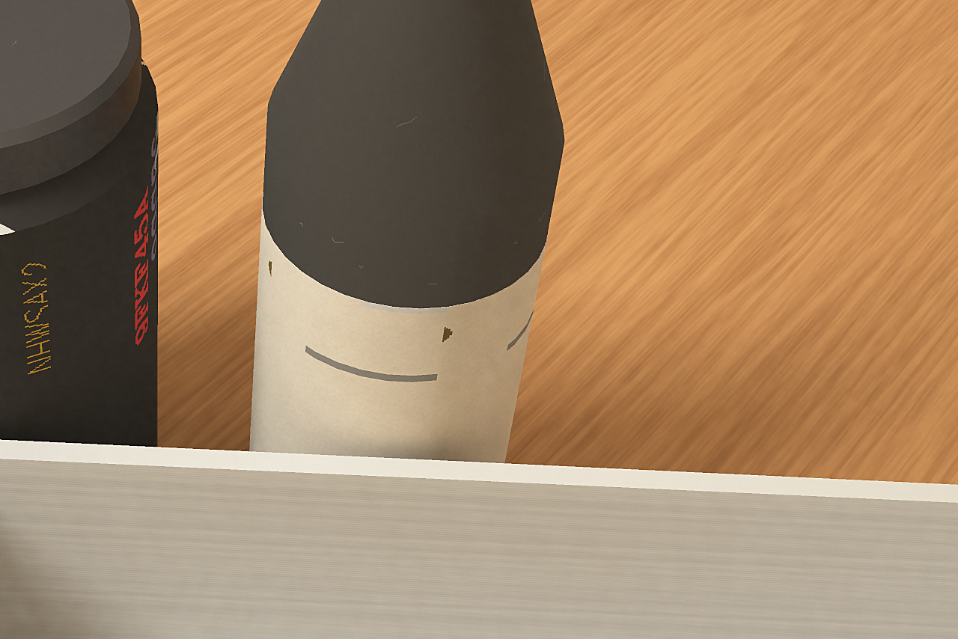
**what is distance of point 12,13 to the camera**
0.383 m.

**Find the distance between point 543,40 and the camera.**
0.650 m.

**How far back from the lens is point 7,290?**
0.376 m.

